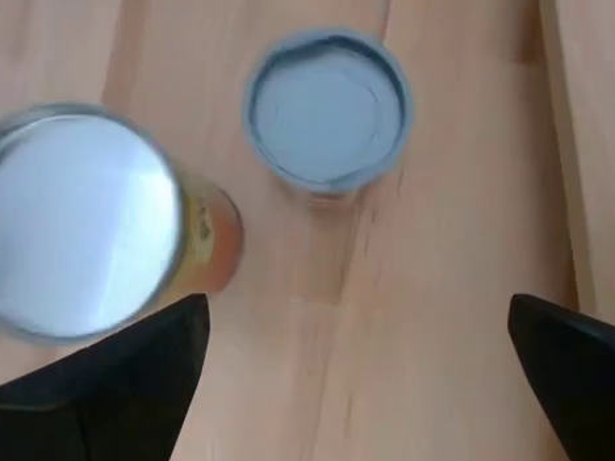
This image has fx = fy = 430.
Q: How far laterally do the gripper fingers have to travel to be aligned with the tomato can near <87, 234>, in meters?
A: It's 0.077 m left.
